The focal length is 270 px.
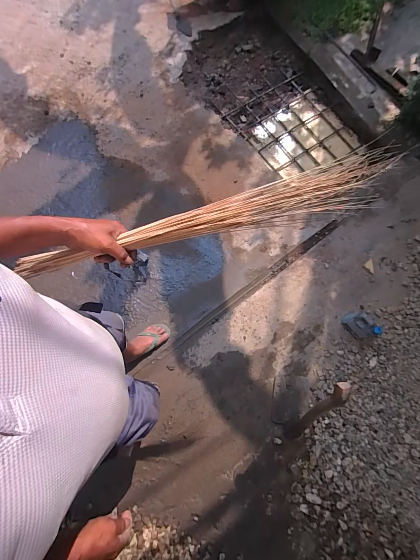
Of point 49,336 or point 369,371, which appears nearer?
point 49,336

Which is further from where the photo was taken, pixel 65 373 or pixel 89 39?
pixel 89 39

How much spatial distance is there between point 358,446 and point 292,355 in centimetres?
44.5

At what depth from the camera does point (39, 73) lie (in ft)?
6.111

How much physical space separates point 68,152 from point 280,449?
2005mm

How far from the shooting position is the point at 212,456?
1234 mm

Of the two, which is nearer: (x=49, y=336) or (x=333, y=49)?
(x=49, y=336)

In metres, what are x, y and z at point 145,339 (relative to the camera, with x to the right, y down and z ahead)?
(-0.308, 0.285, 1.319)

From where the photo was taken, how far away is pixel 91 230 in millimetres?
489

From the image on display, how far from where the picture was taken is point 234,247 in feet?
4.946

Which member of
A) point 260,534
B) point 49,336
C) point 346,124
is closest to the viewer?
point 49,336

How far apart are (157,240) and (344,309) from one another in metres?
1.204

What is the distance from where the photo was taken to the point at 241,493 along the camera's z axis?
3.944 feet

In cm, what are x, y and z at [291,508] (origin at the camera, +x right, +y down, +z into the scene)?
(35.5, 99.5, 119.8)

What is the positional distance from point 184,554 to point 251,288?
1167mm

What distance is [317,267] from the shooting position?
1484 mm

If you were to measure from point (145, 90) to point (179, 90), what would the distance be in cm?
22.2

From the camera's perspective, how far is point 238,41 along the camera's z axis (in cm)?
189.3

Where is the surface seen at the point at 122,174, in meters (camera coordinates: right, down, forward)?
(-0.503, -0.609, 1.587)

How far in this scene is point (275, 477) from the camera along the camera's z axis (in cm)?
122.1

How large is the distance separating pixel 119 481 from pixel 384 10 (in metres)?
3.073

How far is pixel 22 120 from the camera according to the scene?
1734 millimetres

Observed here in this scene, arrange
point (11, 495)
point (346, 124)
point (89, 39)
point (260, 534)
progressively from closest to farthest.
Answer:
point (11, 495), point (260, 534), point (346, 124), point (89, 39)
